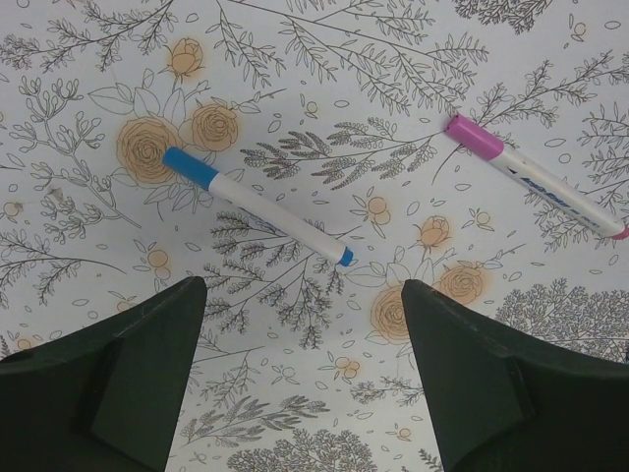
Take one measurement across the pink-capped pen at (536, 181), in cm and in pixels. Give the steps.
Real size ≈ 1.4 cm
Edges: (530, 191), (544, 169)
Size in the image = sqrt((544 - 530)^2 + (191 - 169)^2) = 26 px
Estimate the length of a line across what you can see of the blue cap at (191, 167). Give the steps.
Real size ≈ 3.0 cm
Edges: (166, 152), (211, 179)
Size in the image = sqrt((211 - 166)^2 + (179 - 152)^2) = 52 px
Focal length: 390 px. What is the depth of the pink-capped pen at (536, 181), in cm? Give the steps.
Distance from the camera = focal length * real size / size in the image = 390 * 1.4 / 26 = 21.0 cm
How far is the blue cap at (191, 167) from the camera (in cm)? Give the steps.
Distance from the camera = focal length * real size / size in the image = 390 * 3.0 / 52 = 22.5 cm
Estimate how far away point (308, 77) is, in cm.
21.1
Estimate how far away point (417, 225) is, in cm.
23.1
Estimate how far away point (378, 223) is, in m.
0.231
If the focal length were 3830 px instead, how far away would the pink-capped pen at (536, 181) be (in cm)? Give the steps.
Distance from the camera = focal length * real size / size in the image = 3830 * 1.4 / 26 = 206.2 cm
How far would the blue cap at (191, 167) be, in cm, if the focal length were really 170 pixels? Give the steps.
Distance from the camera = focal length * real size / size in the image = 170 * 3.0 / 52 = 9.8 cm
